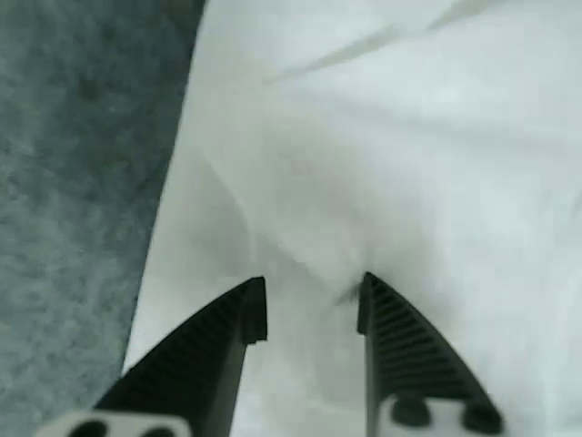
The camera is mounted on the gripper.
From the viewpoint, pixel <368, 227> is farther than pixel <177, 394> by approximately 60 millimetres.
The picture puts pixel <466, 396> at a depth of 79 millimetres.
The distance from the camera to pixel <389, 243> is 145 millimetres.
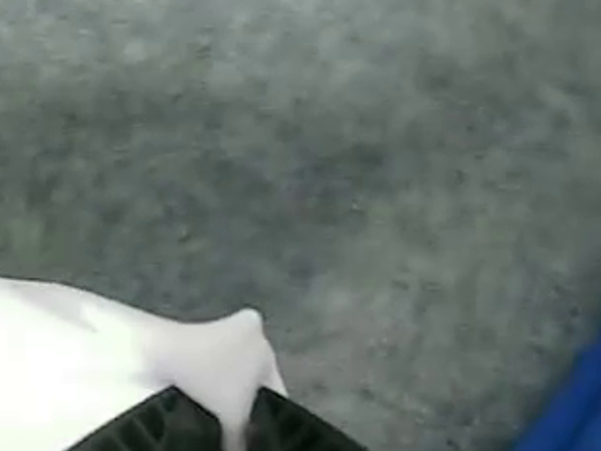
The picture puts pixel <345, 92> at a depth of 219 millimetres.
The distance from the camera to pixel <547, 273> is 228 millimetres.
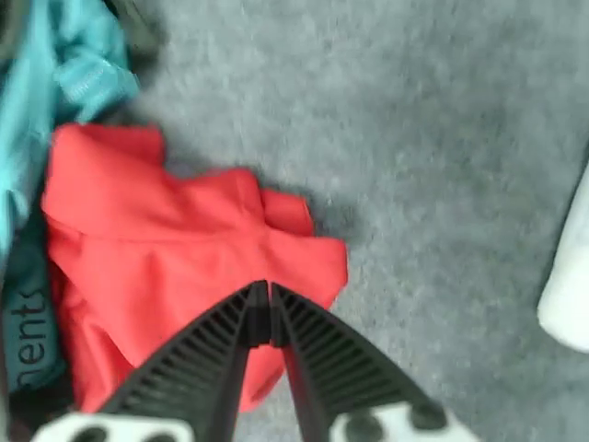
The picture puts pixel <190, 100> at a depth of 219 millimetres.
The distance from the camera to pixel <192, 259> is 195 millimetres.
